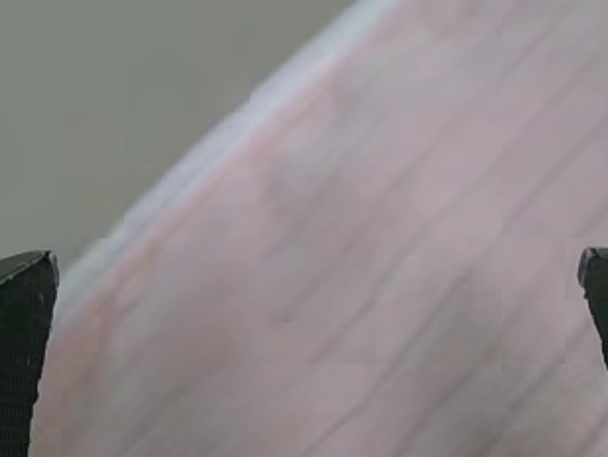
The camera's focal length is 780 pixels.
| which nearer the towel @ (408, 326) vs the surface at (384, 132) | The towel @ (408, 326) |
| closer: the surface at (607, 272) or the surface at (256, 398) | The surface at (607, 272) |
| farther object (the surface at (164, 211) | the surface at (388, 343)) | The surface at (164, 211) |
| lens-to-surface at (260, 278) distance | 16.5 centimetres |
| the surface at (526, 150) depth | 16.5 centimetres |
